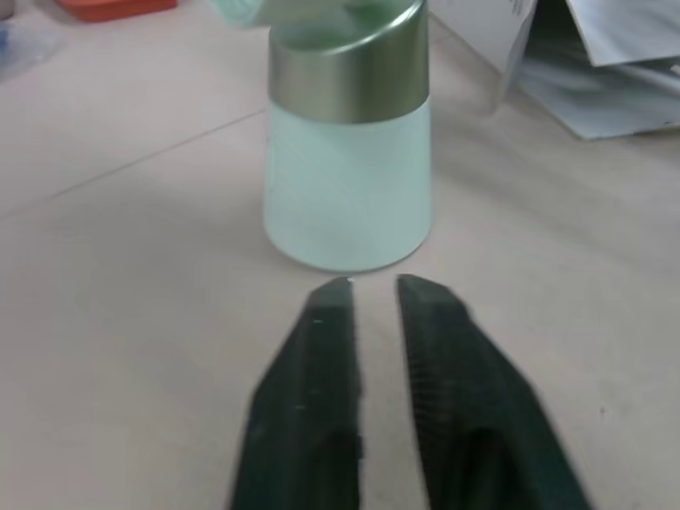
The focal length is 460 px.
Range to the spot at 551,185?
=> 258mm
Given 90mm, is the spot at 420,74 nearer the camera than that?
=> no
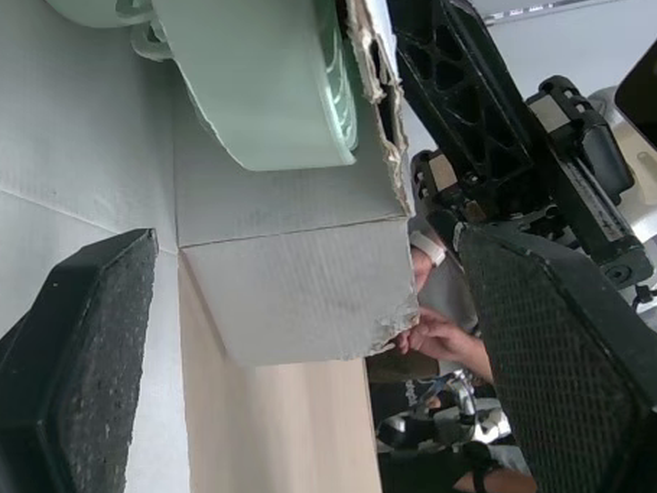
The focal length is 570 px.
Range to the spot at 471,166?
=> 196mm
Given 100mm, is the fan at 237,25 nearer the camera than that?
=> yes
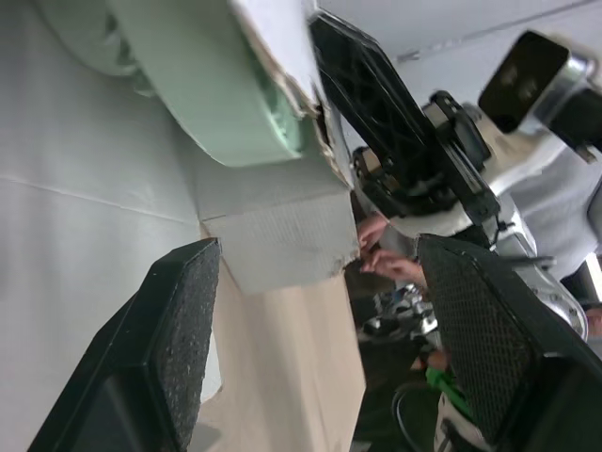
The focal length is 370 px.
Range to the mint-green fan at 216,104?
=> 88mm
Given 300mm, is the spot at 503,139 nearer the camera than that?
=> yes
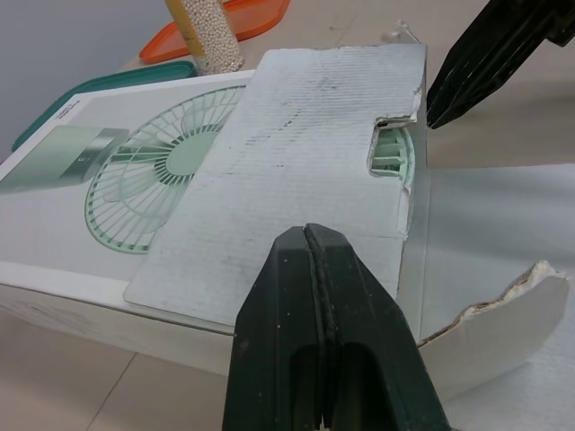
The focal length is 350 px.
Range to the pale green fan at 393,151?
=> 128mm
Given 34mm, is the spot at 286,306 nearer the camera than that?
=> no
